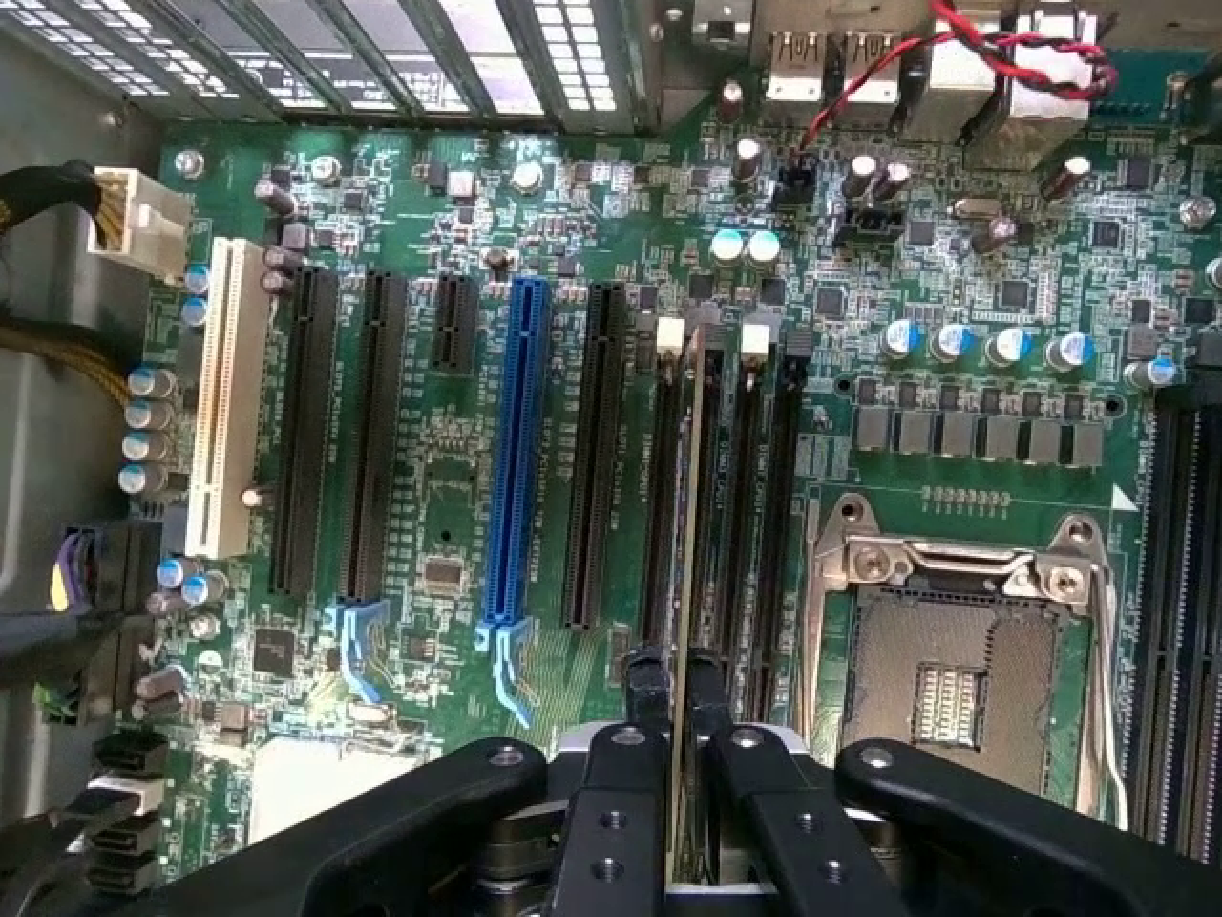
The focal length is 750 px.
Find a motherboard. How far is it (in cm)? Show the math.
Location: (569, 402)
Opposite edges: (134, 502), (1151, 473)
Span in pixels = sqrt((1151 - 134)**2 + (502 - 473)**2) = 1017 px
Physical span ~ 27.5 cm
Depth = focal length * physical span / span in pixels = 750 * 27.5 / 1017 = 20.3 cm
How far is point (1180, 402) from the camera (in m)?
0.178
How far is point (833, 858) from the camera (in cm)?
7.8
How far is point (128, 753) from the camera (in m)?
0.209
